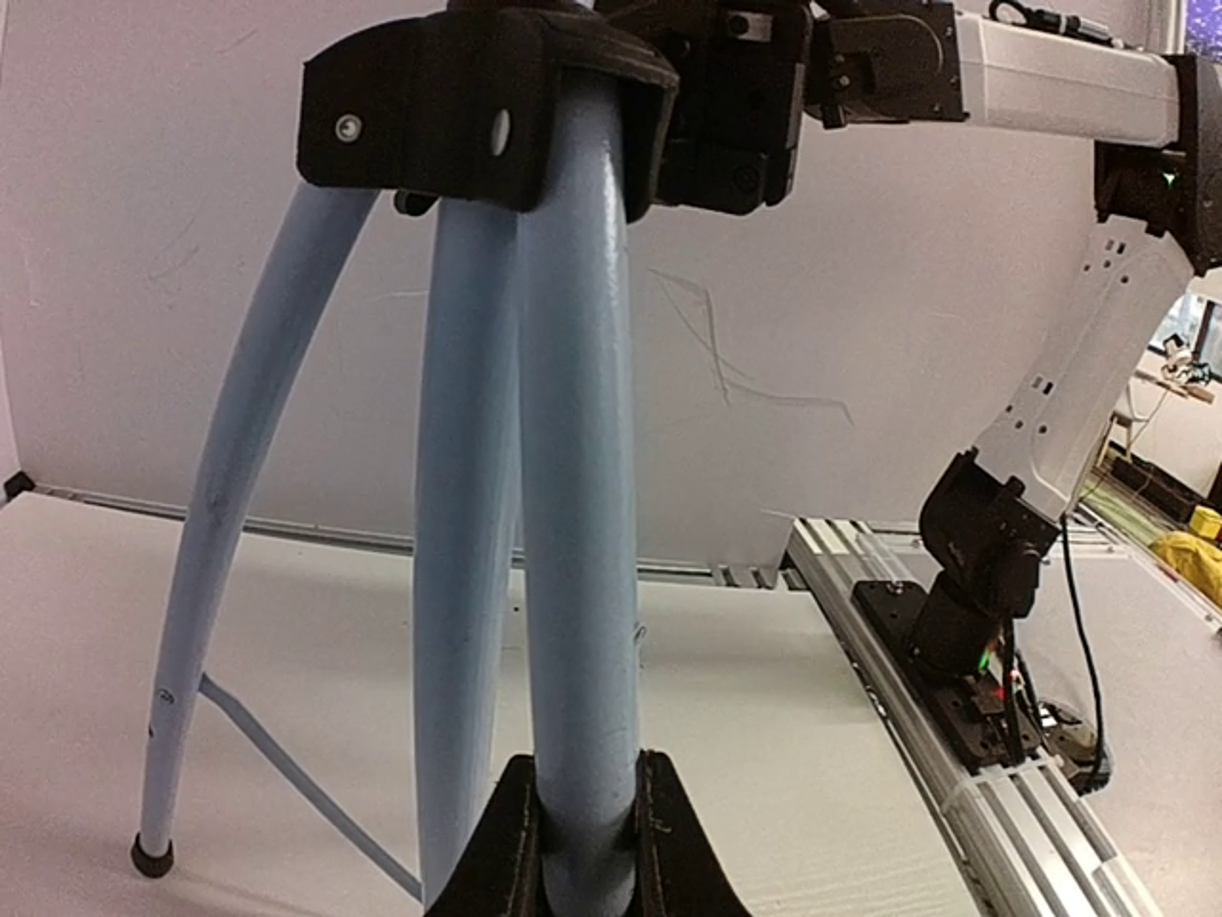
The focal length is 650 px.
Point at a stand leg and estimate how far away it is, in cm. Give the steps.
Position in the image: (579, 491)
Opposite edges: (523, 498), (632, 495)
Span in the image = sqrt((632 - 523)**2 + (498 - 495)**2) = 109 px
True span ~ 1.2 cm
Depth = focal length * true span / span in the image = 650 * 1.2 / 109 = 7.2 cm
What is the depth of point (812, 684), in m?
0.409
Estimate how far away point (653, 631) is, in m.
0.445
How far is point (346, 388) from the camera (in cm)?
47.5
